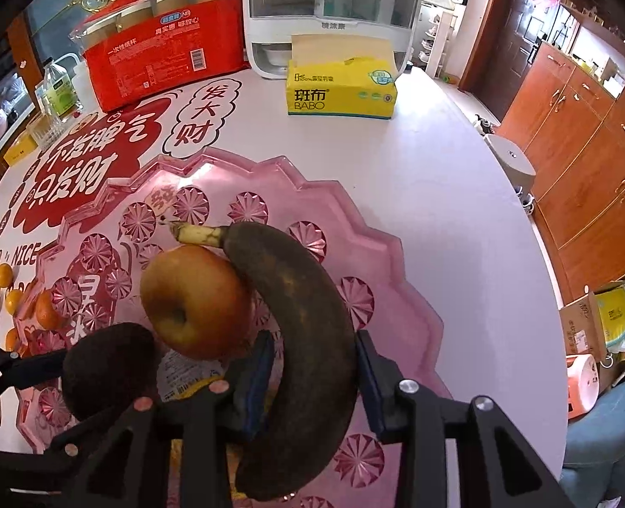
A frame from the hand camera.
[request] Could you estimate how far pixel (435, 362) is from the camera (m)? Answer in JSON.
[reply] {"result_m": 0.098}
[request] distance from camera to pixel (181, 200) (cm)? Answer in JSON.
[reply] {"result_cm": 15.7}
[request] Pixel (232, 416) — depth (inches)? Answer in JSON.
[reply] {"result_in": 2.5}
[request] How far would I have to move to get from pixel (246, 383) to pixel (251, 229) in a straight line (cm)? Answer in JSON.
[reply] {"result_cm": 7.9}
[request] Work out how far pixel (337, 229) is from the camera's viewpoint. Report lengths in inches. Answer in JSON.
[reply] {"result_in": 5.4}
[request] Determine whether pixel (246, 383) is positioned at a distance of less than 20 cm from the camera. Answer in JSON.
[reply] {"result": true}
